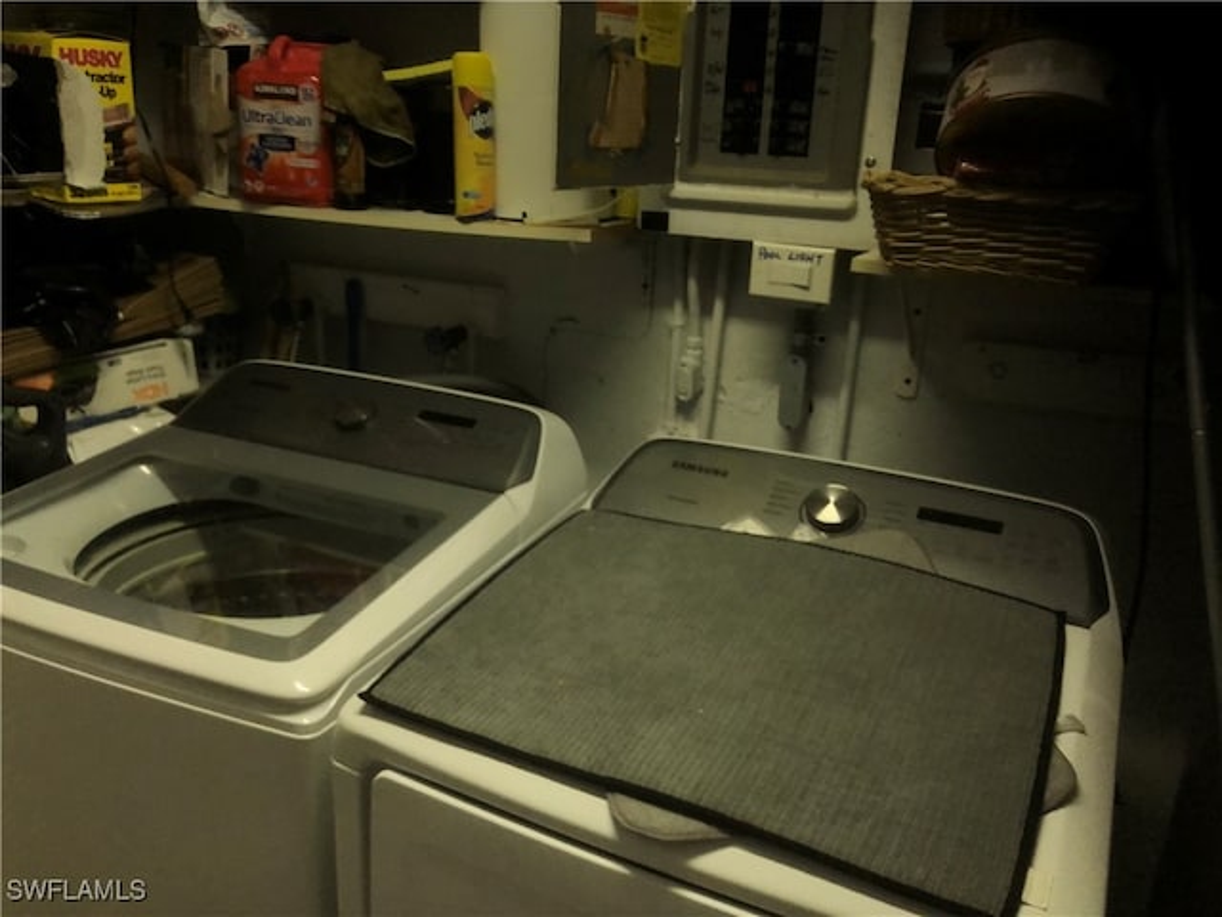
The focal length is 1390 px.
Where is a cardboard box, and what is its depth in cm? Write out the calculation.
Pixel: (209, 115)
Edges: (203, 46), (216, 193)
Apparent size = √((216 − 203)² + (193 − 46)²) = 148 px
Real size ≈ 27.4 cm
Depth = focal length × real size ÷ apparent size = 1390 × 27.4 ÷ 148 = 257.3 cm
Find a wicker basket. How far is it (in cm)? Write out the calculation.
Pixel: (993, 228)
Edges: (875, 218), (1116, 235)
Apparent size = √((1116 − 875)² + (235 − 218)²) = 242 px
Real size ≈ 34.1 cm
Depth = focal length × real size ÷ apparent size = 1390 × 34.1 ÷ 242 = 195.9 cm
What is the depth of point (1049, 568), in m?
2.004
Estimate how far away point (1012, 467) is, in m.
2.380
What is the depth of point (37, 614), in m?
1.869
